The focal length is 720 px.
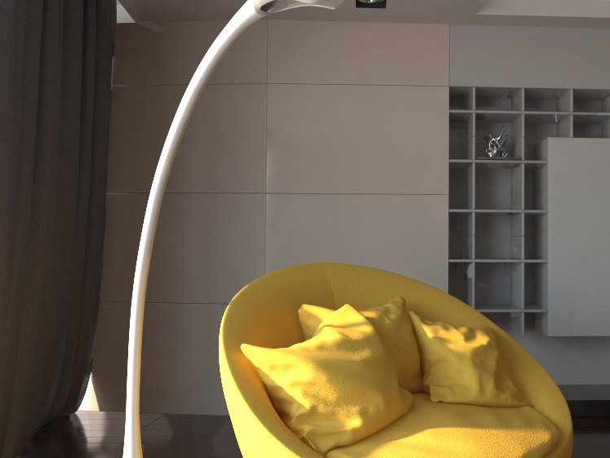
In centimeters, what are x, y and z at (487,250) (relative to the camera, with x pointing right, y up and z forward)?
(125, -15, 483)

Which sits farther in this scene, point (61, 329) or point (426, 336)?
point (61, 329)

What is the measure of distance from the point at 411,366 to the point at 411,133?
197cm

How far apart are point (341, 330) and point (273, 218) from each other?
1917 millimetres

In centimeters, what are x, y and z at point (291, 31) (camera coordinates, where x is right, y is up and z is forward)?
(-8, 126, 460)

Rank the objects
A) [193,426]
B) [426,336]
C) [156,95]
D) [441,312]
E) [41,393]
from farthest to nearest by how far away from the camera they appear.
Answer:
[156,95] → [193,426] → [41,393] → [441,312] → [426,336]

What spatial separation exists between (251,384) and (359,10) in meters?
2.68

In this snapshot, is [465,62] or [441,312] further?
[465,62]

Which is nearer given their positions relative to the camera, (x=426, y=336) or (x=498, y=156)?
(x=426, y=336)

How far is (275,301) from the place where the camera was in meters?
2.97

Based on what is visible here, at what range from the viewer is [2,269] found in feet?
10.2

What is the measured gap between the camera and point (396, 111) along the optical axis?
454 cm

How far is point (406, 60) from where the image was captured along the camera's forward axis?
454 cm

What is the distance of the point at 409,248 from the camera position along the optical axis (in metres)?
4.52

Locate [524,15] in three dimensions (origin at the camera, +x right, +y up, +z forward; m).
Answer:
(1.35, 1.32, 4.27)

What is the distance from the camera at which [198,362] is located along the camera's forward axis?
469 cm

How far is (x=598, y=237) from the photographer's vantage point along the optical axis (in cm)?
442

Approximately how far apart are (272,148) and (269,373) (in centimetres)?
231

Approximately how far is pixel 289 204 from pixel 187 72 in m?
1.08

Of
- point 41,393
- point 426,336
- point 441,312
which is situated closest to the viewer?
point 426,336

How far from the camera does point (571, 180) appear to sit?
4438 mm

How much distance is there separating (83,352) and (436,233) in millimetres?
2252

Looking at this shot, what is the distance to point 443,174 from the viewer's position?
4.51 m
